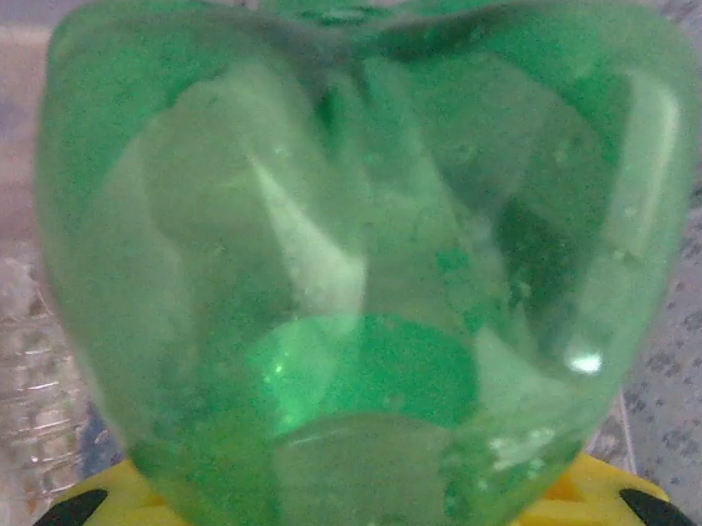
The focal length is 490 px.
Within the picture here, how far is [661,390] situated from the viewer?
0.77m

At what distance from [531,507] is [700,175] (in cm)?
81.1

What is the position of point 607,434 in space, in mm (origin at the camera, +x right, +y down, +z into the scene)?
(369, 247, 700)

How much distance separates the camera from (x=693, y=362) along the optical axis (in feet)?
2.41

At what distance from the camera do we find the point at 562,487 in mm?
62

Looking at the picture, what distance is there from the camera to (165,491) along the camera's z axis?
63 mm

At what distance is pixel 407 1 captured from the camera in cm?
34.9

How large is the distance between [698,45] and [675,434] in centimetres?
59.4

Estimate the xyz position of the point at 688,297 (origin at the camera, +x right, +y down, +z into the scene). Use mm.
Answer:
(521, 53, 747)

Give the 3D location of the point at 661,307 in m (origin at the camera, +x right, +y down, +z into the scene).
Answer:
(0.498, 0.071, 0.779)

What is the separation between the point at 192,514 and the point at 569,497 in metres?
0.05

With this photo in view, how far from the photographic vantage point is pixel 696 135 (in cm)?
56.1

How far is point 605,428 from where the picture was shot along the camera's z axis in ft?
2.30

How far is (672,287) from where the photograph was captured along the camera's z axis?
769 mm

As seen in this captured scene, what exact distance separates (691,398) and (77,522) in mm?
886

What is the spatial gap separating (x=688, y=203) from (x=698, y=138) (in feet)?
0.62

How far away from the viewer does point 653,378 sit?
779 millimetres
